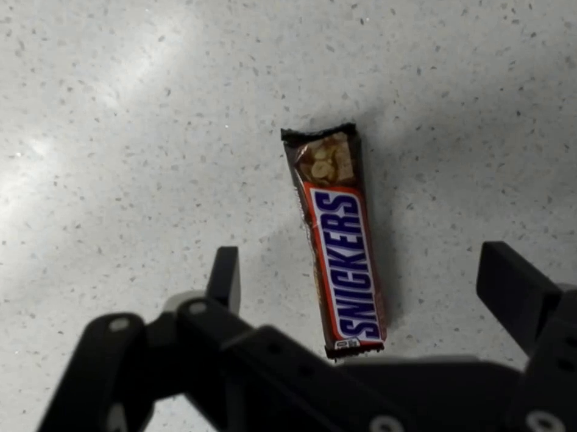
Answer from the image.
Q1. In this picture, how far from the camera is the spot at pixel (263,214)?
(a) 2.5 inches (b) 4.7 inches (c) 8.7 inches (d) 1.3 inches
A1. c

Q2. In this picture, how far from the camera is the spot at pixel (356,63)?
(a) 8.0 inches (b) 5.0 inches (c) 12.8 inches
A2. a

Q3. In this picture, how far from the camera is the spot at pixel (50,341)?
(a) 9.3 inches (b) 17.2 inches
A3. a

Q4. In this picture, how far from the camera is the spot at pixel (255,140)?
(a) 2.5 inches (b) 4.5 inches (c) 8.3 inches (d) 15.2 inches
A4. c

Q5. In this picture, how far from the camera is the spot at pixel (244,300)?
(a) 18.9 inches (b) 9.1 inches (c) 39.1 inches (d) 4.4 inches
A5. b

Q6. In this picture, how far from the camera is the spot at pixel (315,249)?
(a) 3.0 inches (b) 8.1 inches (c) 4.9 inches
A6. b

